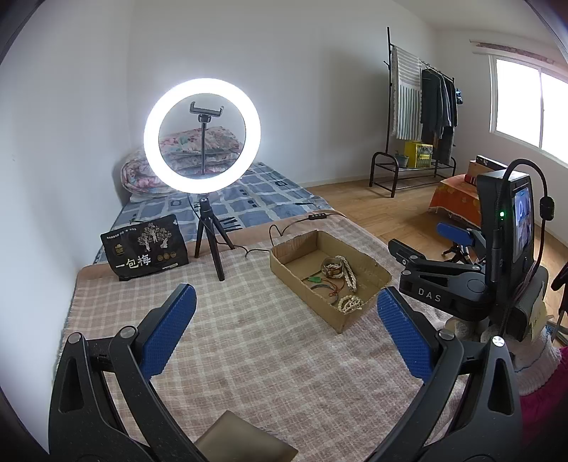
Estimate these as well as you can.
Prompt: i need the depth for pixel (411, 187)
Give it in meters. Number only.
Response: 2.081

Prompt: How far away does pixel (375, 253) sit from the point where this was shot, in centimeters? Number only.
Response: 58.2

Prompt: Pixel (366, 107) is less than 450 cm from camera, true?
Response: yes

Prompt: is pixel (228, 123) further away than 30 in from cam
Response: yes

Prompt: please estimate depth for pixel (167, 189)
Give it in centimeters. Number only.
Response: 108.7

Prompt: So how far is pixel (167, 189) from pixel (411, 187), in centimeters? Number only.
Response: 227.2

